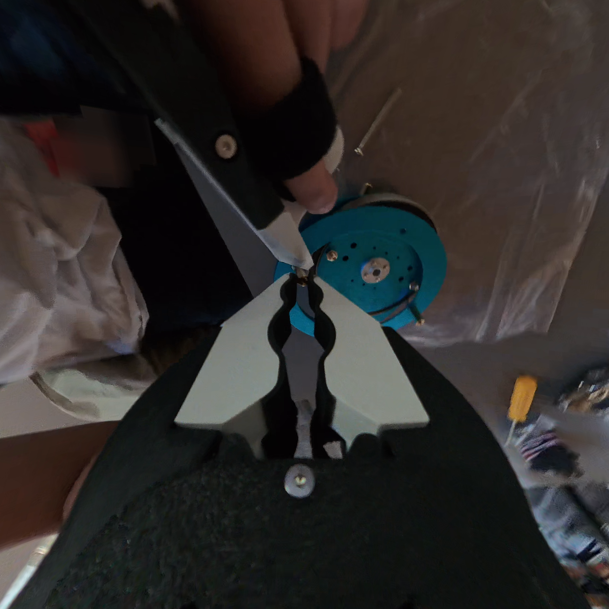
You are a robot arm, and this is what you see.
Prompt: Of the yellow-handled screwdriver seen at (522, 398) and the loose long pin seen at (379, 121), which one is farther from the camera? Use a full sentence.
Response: Of the loose long pin seen at (379, 121) and the yellow-handled screwdriver seen at (522, 398), the camera is farther from the yellow-handled screwdriver.

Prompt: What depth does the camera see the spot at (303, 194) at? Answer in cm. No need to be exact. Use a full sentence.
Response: The range from the camera to the spot at (303, 194) is 11 centimeters.

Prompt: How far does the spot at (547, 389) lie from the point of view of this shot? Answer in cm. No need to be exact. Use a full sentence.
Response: Relative to the camera, the spot at (547, 389) sits at a depth of 29 centimeters.

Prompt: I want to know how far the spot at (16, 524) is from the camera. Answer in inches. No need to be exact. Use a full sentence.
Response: Relative to the camera, the spot at (16, 524) sits at a depth of 9 inches.

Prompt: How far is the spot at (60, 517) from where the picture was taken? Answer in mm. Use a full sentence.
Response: The distance from the camera to the spot at (60, 517) is 237 millimeters.

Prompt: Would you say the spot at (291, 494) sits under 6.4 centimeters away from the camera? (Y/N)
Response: Y

